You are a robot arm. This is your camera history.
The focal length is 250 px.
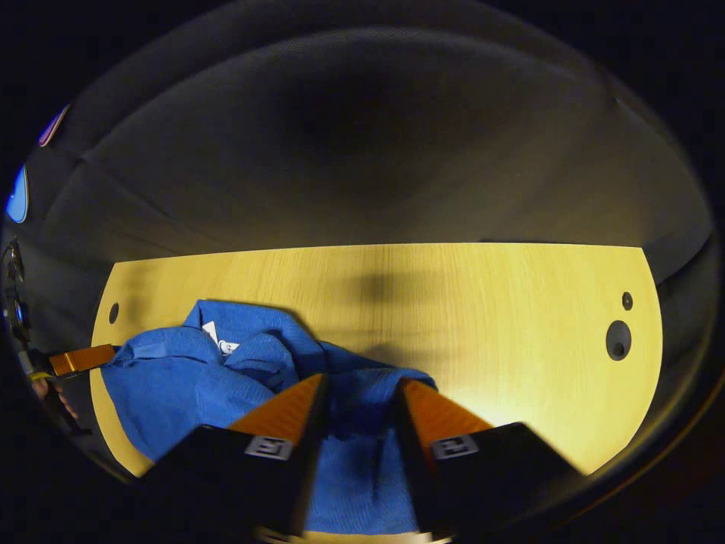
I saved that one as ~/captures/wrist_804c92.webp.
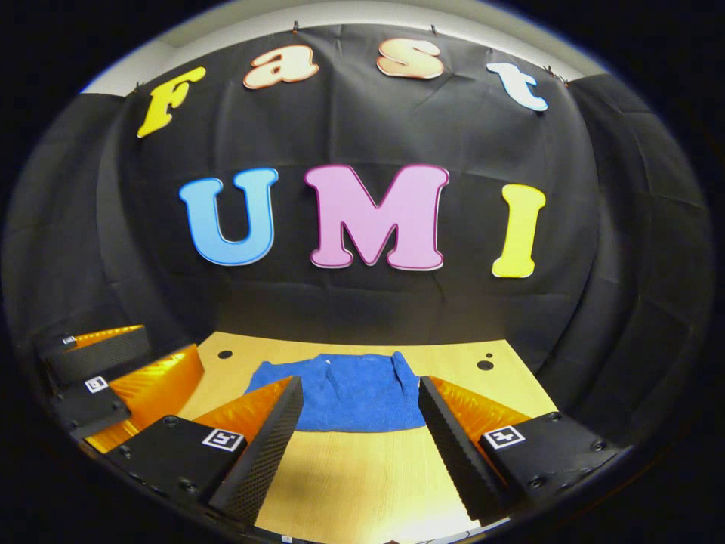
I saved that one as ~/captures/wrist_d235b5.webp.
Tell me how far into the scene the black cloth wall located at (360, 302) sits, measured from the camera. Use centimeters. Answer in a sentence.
The distance from the camera to the black cloth wall located at (360, 302) is 72.7 cm.
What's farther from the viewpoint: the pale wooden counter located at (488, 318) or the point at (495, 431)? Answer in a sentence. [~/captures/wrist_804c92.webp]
Between the point at (495, 431) and the pale wooden counter located at (488, 318), the one that lies farther from the camera is the pale wooden counter located at (488, 318).
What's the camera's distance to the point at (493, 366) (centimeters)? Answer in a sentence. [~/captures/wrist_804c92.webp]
In camera coordinates, the point at (493, 366) has a depth of 18.9 cm.
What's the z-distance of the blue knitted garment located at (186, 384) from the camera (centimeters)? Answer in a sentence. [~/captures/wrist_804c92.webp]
The depth at the blue knitted garment located at (186, 384) is 21.3 cm.
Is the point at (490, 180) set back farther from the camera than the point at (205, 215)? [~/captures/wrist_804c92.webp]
No
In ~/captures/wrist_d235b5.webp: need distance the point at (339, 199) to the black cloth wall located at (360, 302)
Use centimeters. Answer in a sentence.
Measured point to point, the point at (339, 199) and the black cloth wall located at (360, 302) are 34.5 cm apart.
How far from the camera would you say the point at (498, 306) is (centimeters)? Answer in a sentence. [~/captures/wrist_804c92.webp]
The point at (498, 306) has a depth from the camera of 21.8 cm.
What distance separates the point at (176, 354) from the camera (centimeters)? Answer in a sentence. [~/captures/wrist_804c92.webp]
The estimated depth of the point at (176, 354) from the camera is 23.3 cm.
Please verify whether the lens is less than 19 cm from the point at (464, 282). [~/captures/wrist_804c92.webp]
No
